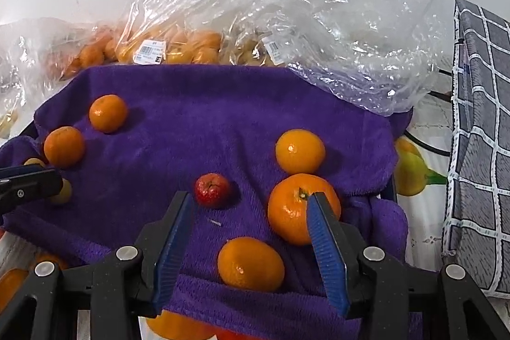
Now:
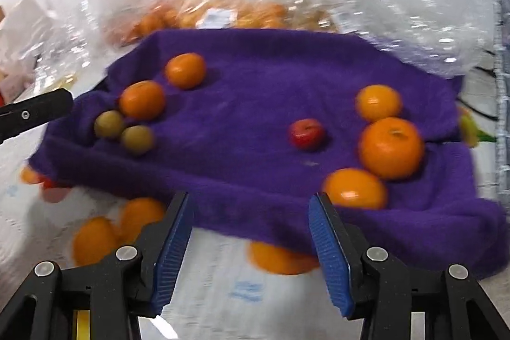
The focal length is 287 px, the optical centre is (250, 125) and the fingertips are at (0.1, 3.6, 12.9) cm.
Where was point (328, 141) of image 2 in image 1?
[238, 197]
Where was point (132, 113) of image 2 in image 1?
[52, 161]
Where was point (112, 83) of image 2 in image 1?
[39, 127]
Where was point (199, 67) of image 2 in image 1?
[120, 110]
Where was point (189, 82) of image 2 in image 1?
[109, 126]
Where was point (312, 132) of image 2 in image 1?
[216, 190]
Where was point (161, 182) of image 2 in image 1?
[70, 239]
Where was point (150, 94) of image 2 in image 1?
[69, 141]
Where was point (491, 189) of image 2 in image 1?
[435, 245]
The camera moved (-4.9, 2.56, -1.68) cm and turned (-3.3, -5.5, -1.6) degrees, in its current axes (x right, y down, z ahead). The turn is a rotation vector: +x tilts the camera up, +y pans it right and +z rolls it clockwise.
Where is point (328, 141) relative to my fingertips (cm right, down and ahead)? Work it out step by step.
Match in image 1: (238, 197)
Lens distortion: small
With the camera's turn undone = (238, 197) rotated by (3.3, 5.5, 1.6) degrees = (264, 180)
Shift in x = 264 - 328 = -64 px
Pixels from centre = 264 - 250 = 14 px
Depth = (focal length × move right - pixels from centre × move ahead) / shift = (287 × (-4.9) - 14 × (-1.68)) / (-64) = (-1406.3 - (-23.52)) / (-64) = -1382.78 / (-64) = 21.6 cm
Right of the camera = (x - centre x) × depth / focal length = (328 - 250) × 21.6 / 287 = 5.9 cm
Down from the camera = (y - centre y) × depth / focal length = (141 - 125) × 21.6 / 287 = 1.2 cm
Offset = (right, down, depth) - fingertips = (5.9, 1.2, 21.6) - (0.1, 3.6, 12.9) = (5.8, -2.4, 8.7) cm
Would closing now pinch that exact spot? no
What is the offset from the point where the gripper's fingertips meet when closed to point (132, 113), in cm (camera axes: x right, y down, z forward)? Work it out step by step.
Match in image 1: (52, 161)
Lens distortion: too large to triangulate
Depth by eye ≈ 24.6 cm
Right of the camera ≈ -10.8 cm
Down from the camera ≈ -1.0 cm
Offset = (right, down, depth) - fingertips = (-10.8, -1.0, 24.6) - (0.1, 3.6, 12.9) = (-10.9, -4.6, 11.7) cm
Would closing now pinch that exact spot? no
